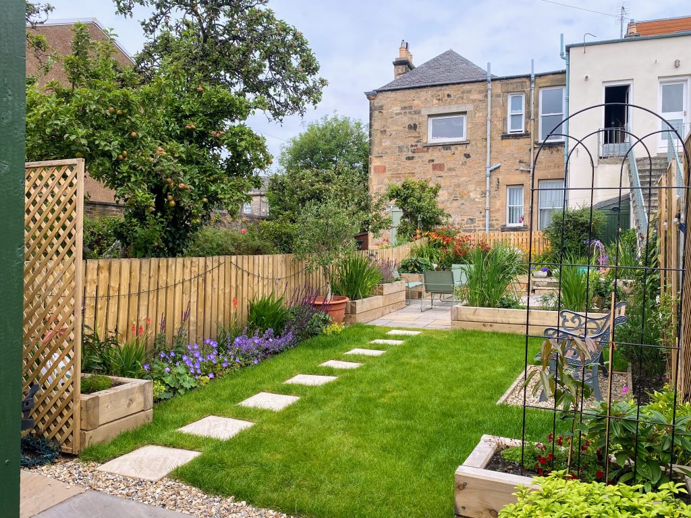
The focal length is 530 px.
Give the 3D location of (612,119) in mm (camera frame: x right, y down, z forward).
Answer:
(8464, -4419, 16828)

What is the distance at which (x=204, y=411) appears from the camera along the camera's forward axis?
4.65 m

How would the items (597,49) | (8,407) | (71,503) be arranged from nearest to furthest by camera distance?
(8,407) < (71,503) < (597,49)

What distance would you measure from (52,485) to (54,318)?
118 cm

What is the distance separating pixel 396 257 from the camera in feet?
44.2

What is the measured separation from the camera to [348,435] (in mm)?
4070

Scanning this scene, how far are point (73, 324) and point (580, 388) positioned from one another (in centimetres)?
339

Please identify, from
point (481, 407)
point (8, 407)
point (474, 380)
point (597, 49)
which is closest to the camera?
point (8, 407)

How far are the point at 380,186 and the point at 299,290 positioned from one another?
1210cm

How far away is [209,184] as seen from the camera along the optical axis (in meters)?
6.21

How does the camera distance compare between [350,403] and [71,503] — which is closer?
[71,503]

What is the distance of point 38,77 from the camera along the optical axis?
23.4 ft

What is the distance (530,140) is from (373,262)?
32.9 feet

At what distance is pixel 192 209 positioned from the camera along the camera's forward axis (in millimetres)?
6074

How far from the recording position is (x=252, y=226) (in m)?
11.1

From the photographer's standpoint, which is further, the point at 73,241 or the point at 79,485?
the point at 73,241

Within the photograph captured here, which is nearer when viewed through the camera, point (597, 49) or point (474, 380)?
point (474, 380)

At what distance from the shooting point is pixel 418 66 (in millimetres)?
20438

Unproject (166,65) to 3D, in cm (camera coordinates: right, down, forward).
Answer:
(-209, -225, 618)

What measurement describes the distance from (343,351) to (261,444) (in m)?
3.30

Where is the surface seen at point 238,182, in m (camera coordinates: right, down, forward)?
(-1.30, -0.93, 6.47)

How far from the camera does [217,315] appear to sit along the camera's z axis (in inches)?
259

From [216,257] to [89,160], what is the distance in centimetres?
183
